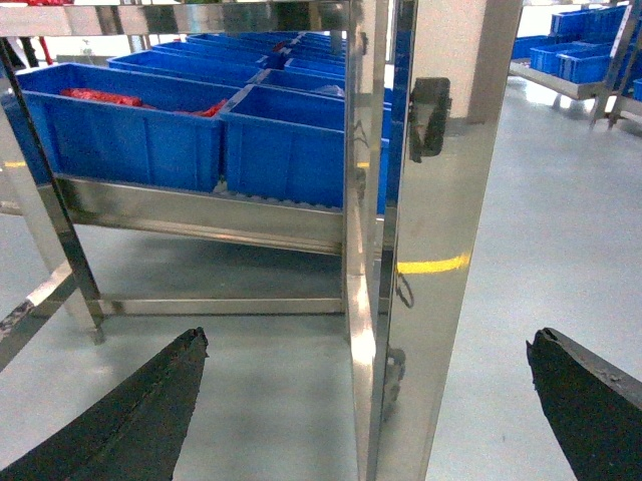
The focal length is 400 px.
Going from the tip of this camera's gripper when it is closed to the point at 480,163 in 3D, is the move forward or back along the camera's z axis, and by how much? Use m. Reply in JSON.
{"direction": "forward", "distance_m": 0.067}

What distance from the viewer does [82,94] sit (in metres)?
1.010

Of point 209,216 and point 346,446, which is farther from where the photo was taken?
point 209,216

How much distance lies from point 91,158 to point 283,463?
0.715 metres

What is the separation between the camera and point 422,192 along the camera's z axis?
6.93 inches

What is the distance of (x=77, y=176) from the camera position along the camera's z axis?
2.740ft

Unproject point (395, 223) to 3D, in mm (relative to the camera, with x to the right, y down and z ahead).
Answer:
(32, -11, 186)

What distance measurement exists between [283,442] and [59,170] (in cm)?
71.7

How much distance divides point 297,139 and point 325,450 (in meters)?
0.591

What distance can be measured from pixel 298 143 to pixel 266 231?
0.204 meters

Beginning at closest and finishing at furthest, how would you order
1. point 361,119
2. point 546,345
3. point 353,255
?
point 546,345 < point 361,119 < point 353,255

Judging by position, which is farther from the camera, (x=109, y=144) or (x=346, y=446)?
(x=109, y=144)

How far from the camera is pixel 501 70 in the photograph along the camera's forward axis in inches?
5.94

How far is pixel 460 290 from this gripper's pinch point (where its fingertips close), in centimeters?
11.9

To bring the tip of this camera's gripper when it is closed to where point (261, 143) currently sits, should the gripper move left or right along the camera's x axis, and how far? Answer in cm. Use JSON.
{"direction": "left", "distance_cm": 14.5}

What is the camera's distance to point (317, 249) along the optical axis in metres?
0.909

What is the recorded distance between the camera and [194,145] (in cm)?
82.3

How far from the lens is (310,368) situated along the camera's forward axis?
2.768ft

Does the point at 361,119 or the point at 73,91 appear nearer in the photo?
the point at 361,119

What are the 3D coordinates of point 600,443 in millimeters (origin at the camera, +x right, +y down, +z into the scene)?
(52, 37, 76)

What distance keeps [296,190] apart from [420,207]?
73.0 cm

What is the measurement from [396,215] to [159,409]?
0.130 meters

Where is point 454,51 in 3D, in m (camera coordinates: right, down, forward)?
(0.047, -0.072, 0.146)

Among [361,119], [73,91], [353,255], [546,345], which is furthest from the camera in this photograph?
[73,91]

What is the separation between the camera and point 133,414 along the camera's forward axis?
7.3cm

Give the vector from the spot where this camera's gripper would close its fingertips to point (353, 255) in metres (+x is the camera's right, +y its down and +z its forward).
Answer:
(0.041, -0.010, 0.664)

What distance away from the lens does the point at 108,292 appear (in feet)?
3.497
